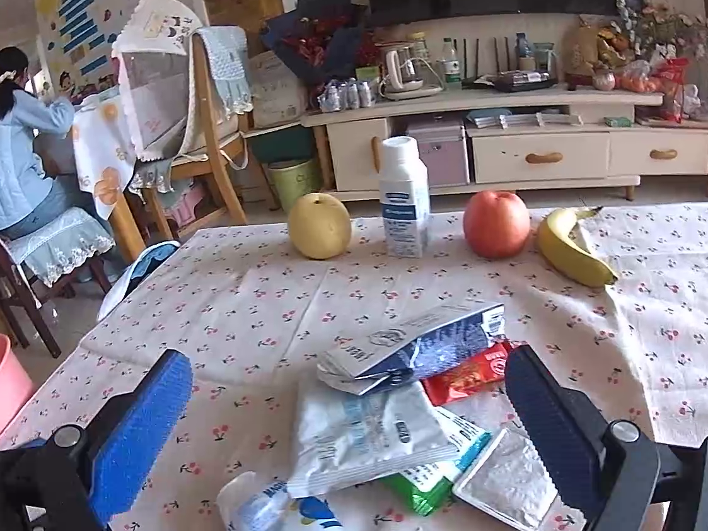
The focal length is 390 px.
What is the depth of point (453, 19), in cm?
140.3
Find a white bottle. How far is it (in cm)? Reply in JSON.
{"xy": [403, 171], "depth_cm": 40.7}
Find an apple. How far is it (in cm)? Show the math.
Position in the image: (318, 220)
Endpoints: (319, 193), (319, 259)
Size in pixels = 259 - 193 = 66 px
Physical size: about 8.2 cm
Distance = focal length * physical size / size in pixels = 390 * 8.2 / 66 = 48.5 cm
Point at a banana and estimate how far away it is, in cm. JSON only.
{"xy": [563, 254], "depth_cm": 35.7}
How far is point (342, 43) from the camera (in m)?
1.37
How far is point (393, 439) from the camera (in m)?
0.20
